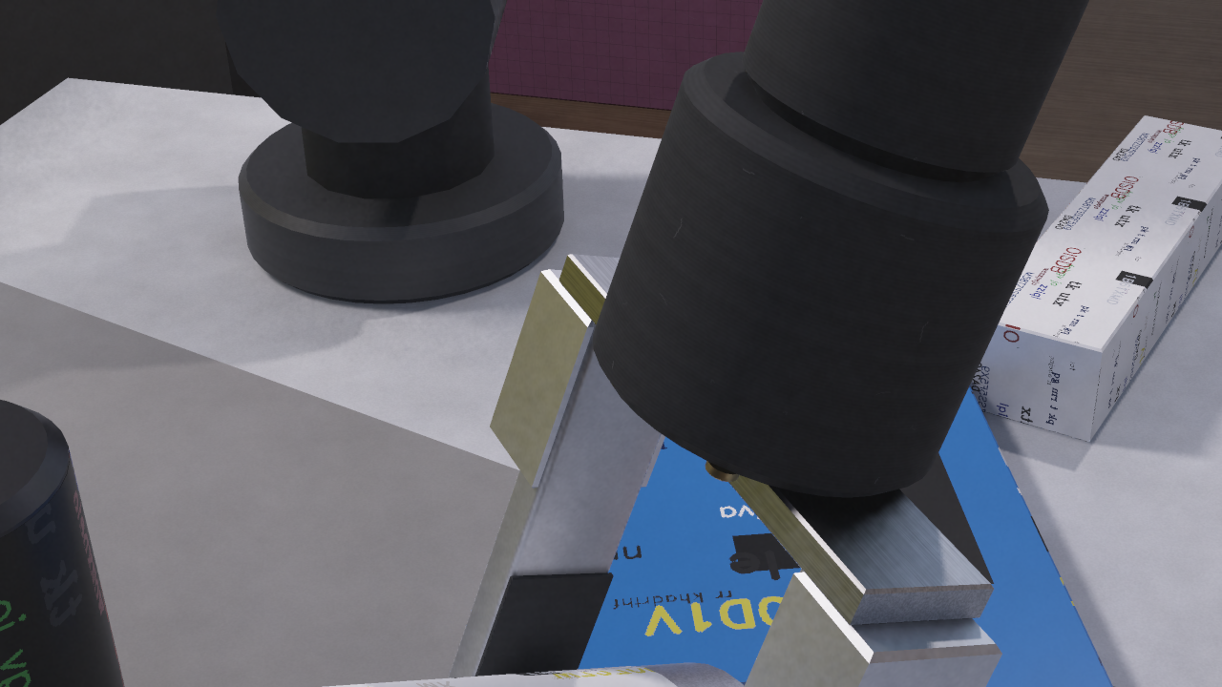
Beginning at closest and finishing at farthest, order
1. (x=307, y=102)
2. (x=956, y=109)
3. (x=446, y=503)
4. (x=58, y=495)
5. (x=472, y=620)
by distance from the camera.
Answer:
(x=956, y=109) < (x=472, y=620) < (x=58, y=495) < (x=446, y=503) < (x=307, y=102)

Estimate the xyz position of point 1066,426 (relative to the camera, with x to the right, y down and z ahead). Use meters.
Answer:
(0.160, 0.029, 0.611)

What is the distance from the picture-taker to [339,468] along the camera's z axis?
0.605 meters

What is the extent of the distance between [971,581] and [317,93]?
1.568 ft

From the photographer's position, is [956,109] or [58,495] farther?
[58,495]

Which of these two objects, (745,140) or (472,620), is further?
(472,620)

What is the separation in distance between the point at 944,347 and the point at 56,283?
0.566 metres

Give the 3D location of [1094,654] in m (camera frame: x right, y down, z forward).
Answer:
(0.137, 0.088, 0.492)

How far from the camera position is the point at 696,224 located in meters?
0.235

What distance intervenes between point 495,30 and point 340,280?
0.118 meters

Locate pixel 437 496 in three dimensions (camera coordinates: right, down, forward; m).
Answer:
(-0.059, 0.052, 0.589)

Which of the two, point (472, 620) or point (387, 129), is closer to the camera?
point (472, 620)

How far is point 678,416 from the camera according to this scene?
0.242m

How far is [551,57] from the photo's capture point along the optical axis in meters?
2.848

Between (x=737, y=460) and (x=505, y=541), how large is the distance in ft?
0.267

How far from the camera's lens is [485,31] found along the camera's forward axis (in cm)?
65.1

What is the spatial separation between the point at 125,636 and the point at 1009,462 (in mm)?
298

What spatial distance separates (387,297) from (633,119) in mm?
2144

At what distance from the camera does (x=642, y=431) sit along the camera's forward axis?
30.4 centimetres

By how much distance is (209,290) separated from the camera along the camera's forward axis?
0.720 m

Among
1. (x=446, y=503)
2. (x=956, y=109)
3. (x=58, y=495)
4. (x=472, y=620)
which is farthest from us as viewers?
(x=446, y=503)

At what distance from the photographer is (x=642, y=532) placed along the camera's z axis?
0.546 m

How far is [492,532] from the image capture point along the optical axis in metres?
0.571
